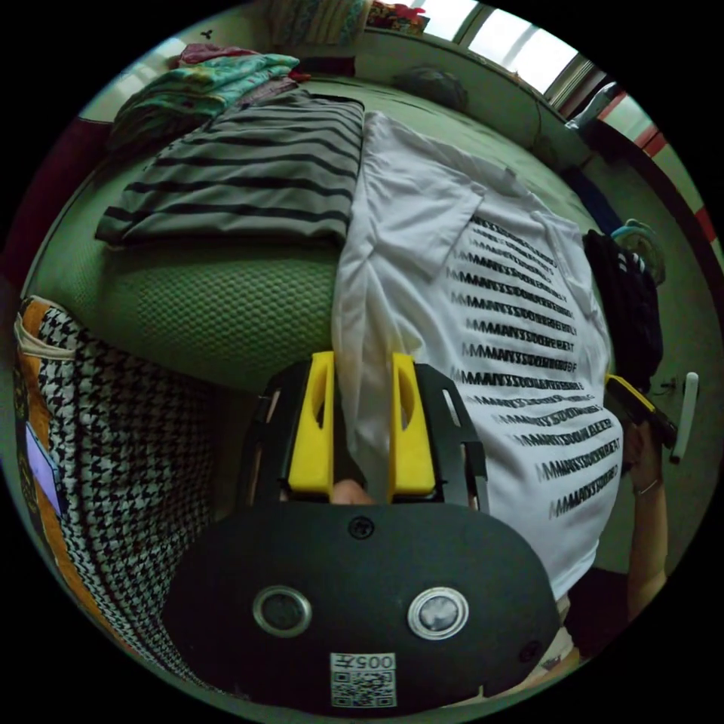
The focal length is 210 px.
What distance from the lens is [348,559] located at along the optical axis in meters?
0.040

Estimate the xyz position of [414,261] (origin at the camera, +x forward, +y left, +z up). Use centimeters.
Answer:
(19.9, -5.1, 11.0)

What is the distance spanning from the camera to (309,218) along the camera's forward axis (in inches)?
6.48

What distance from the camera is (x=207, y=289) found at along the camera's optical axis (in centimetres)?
15.5

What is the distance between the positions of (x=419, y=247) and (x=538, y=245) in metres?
0.279

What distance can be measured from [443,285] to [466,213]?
139 millimetres

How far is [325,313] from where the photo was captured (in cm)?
17.6

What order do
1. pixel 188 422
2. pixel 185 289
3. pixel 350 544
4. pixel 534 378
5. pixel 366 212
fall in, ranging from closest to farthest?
1. pixel 350 544
2. pixel 185 289
3. pixel 366 212
4. pixel 534 378
5. pixel 188 422

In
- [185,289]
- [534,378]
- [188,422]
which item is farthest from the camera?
[188,422]

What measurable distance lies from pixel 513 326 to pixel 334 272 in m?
0.210

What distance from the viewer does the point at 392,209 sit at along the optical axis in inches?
7.88

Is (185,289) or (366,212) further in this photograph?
(366,212)

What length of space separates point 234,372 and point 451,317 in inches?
8.83

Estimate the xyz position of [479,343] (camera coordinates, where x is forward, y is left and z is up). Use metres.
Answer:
(0.206, -0.122, 0.027)

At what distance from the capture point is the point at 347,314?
17.3cm

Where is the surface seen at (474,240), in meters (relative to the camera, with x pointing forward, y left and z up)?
(0.224, -0.142, 0.166)

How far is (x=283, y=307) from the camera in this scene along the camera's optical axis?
0.170 meters

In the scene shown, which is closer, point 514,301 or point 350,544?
point 350,544

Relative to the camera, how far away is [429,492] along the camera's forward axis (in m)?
0.063

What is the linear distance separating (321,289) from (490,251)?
225 millimetres

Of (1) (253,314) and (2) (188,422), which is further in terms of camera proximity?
(2) (188,422)

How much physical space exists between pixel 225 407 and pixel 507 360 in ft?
2.071

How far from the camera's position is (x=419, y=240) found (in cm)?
20.2
